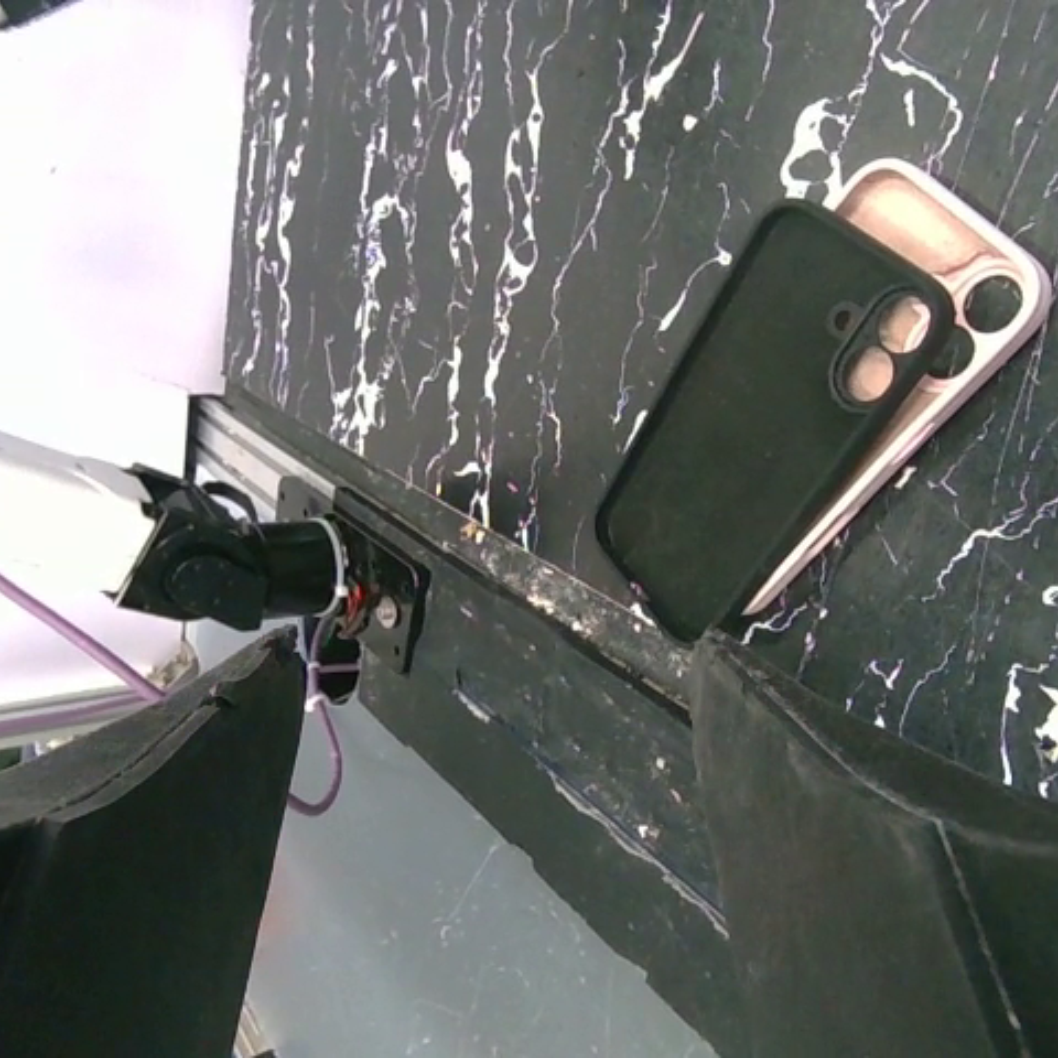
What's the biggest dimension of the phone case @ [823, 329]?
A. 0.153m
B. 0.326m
A.
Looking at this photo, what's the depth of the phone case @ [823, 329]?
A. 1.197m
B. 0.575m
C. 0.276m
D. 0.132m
C.
